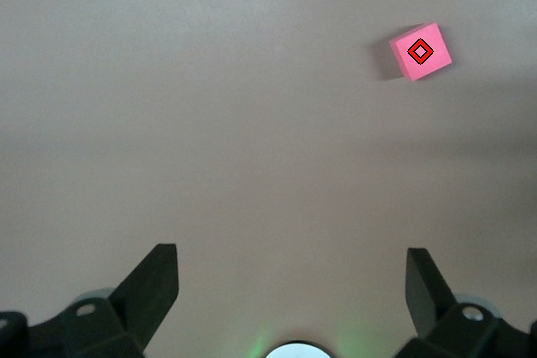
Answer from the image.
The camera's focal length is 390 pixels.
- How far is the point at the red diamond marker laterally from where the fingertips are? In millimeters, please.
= right 150
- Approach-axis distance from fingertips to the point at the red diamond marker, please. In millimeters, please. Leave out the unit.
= 374
